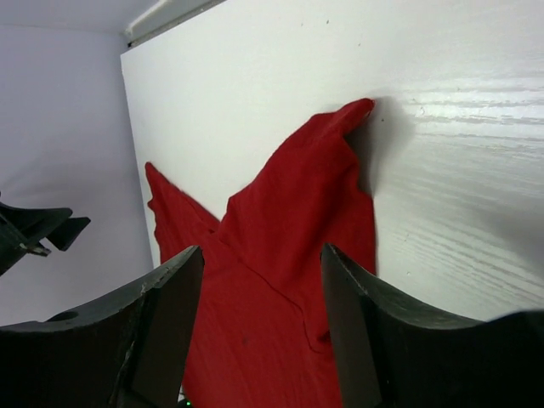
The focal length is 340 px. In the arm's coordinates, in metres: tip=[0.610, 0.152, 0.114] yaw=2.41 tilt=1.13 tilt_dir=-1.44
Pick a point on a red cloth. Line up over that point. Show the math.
Red cloth: pixel (261, 350)
Spot straight below the gripper: (381, 221)
Error right in the image ≈ -0.146 m
Error up in the image ≈ -0.178 m
Image right, in the arm's axes = (cos(yaw), sin(yaw)) = (cos(2.41), sin(2.41)) = (-0.744, 0.668)
Image up, in the arm's axes = (-sin(yaw), cos(yaw)) = (-0.668, -0.744)
Move = error right × image right + error up × image up = -0.146 × (-0.744, 0.668) + (-0.178) × (-0.668, -0.744) = (0.228, 0.035) m
New position = tip + move = (0.610, 0.152) + (0.228, 0.035) = (0.838, 0.187) m
Distance to move = √(0.228² + 0.035²) = 0.231 m
Lined up before moving (within 0.02 m)? 0.231 ≥ 0.02, so no
